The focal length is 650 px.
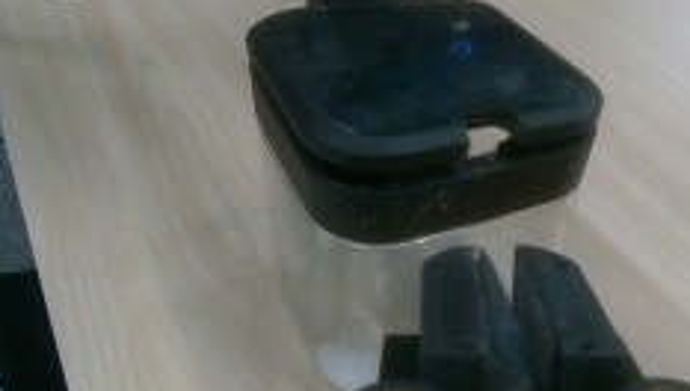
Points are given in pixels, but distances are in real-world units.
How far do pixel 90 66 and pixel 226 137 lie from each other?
0.289ft

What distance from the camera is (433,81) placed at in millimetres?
148

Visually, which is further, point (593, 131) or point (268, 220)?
point (268, 220)

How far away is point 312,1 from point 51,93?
0.556 ft

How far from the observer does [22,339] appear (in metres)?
0.33

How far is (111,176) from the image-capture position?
10.52 inches

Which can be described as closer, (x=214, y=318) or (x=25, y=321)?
(x=214, y=318)

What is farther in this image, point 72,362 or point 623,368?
point 72,362

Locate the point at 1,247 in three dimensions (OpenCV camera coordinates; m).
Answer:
(-0.579, 0.093, 1.182)

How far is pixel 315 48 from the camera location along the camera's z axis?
0.16 m

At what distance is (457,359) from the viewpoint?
0.07 metres

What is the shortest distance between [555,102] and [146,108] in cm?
21.2

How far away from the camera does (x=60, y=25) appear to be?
14.18 inches

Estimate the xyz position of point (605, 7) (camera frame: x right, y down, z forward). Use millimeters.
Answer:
(164, -118, 397)

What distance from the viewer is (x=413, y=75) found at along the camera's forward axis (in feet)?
0.49

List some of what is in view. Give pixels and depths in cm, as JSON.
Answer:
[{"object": "matte black lid", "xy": [424, 84], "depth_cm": 14.7}]

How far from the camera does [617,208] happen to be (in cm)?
25.2

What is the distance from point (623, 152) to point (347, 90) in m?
0.18
